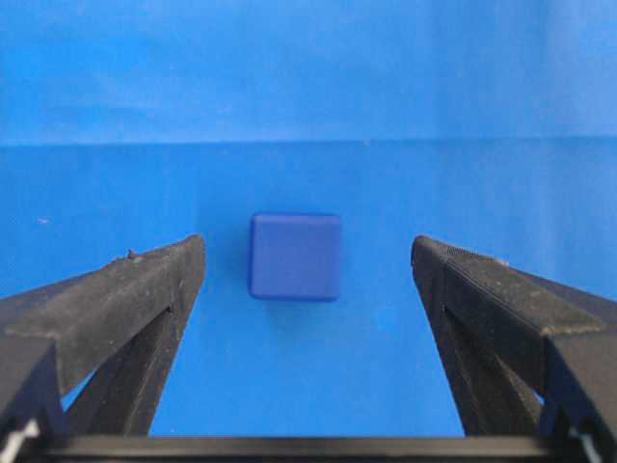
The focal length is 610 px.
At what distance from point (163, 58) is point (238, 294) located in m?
0.13

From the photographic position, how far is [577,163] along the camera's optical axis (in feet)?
1.02

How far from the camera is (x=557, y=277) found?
0.31 m

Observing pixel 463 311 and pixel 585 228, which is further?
pixel 585 228

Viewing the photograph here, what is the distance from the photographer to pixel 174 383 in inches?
12.17

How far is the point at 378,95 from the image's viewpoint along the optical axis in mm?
315

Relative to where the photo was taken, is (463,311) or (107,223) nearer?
(463,311)

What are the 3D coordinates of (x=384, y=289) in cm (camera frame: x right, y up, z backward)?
(4.4, -3.2, -31.2)

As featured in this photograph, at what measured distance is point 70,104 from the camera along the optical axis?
316 mm

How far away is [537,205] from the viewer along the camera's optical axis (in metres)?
0.31

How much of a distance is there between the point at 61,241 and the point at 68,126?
59mm

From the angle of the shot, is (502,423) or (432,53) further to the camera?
(432,53)

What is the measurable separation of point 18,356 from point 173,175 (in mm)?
230

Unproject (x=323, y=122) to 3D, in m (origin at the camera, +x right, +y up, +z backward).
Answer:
(0.013, 0.054, -0.315)

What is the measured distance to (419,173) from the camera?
0.31 metres

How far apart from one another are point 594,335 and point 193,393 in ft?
0.81

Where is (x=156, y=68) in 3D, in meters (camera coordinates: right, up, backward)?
(-0.073, 0.082, -0.316)

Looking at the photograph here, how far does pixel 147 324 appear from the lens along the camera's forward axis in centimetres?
14.0

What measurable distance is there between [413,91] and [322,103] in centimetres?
4.7

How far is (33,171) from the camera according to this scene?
31.5 centimetres
